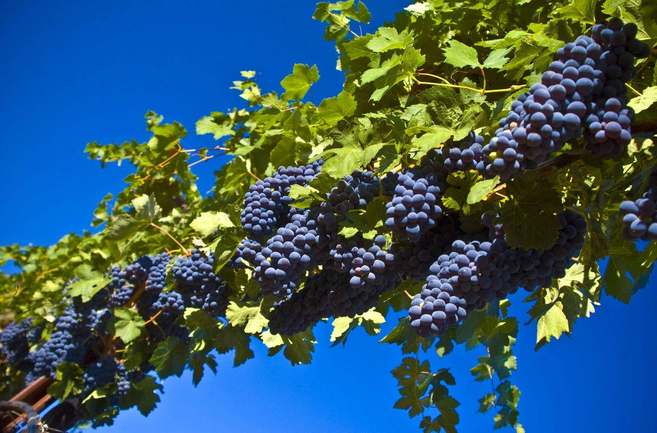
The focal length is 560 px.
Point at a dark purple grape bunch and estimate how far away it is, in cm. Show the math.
Position in the image: (292, 253)
Edges: (262, 292), (319, 210)
Apparent size = √((319 - 262)² + (292 - 210)²) = 100 px
Real size ≈ 17.1 cm
Depth = focal length × real size / apparent size = 560 × 17.1 / 100 = 95.8 cm
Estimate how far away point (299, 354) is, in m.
1.329
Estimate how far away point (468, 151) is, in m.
0.796
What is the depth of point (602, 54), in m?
0.667
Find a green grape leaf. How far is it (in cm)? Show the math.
Position in the image: (531, 213)
Edges: (527, 173), (533, 248)
Apparent size = √((533 - 527)² + (248 - 173)²) = 75 px
Real size ≈ 9.7 cm
Depth = focal length × real size / apparent size = 560 × 9.7 / 75 = 72.4 cm
